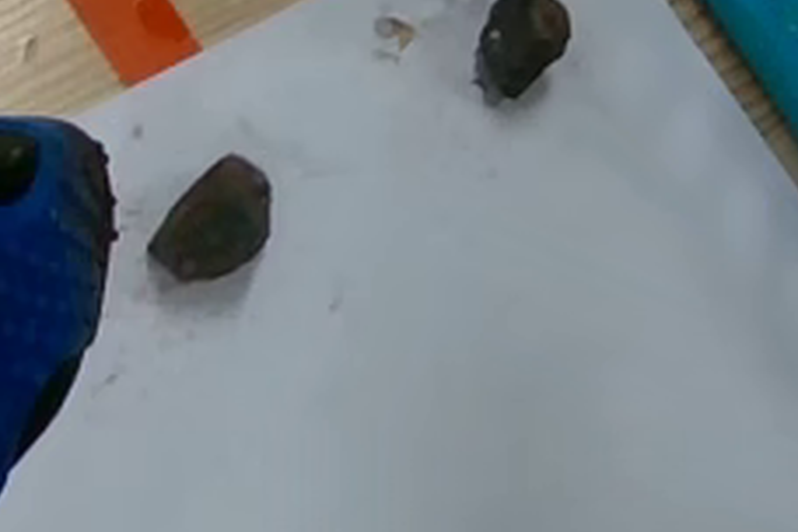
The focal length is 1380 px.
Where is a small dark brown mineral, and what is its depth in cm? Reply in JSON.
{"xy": [215, 229], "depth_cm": 27.6}
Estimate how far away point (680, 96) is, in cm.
35.3
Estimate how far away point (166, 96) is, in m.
0.299
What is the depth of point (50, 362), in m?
0.107
